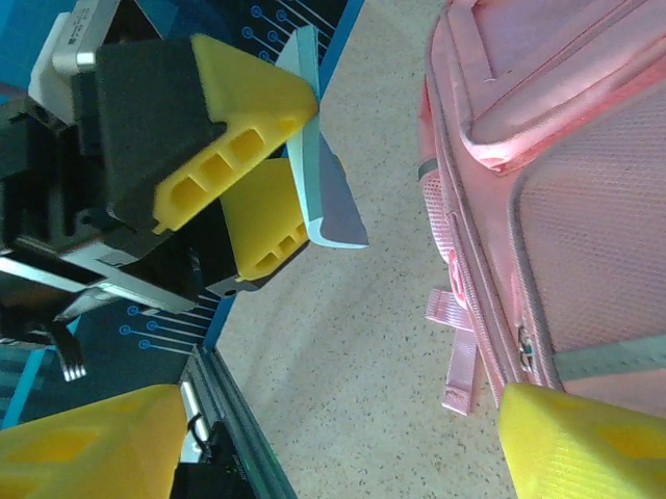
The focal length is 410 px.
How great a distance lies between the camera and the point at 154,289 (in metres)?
0.14

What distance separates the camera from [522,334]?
16.0 cm

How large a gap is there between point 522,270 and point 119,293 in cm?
15.0

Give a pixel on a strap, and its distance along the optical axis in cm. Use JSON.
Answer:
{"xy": [458, 355], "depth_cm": 30.3}

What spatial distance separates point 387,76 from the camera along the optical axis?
51.3 centimetres

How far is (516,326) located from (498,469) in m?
0.14

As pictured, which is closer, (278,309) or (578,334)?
(578,334)

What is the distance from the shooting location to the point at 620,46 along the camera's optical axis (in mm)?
160

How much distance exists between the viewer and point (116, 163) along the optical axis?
0.11 meters

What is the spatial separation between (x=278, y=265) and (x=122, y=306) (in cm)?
60.0

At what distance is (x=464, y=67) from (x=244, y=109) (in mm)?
187

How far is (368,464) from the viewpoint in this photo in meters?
0.34

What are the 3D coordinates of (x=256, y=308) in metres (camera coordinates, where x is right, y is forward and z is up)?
(-0.115, 0.600, -0.080)

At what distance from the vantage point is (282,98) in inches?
4.83

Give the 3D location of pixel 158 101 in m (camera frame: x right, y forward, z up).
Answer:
(-0.049, 0.113, 0.043)

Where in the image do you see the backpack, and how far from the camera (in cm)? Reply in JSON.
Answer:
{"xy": [583, 208], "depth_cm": 15.0}

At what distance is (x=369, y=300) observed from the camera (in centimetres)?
40.3

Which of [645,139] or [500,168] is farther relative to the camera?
[500,168]
